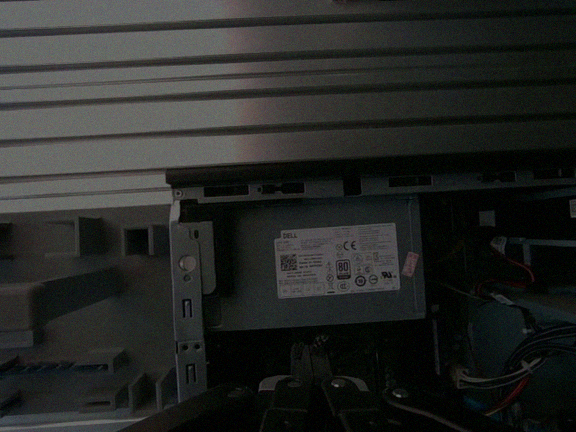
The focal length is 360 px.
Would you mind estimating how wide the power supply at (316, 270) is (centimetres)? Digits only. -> 7.8
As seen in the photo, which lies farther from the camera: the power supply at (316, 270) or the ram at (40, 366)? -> ram
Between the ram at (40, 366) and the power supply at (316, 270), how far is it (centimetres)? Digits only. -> 32.3
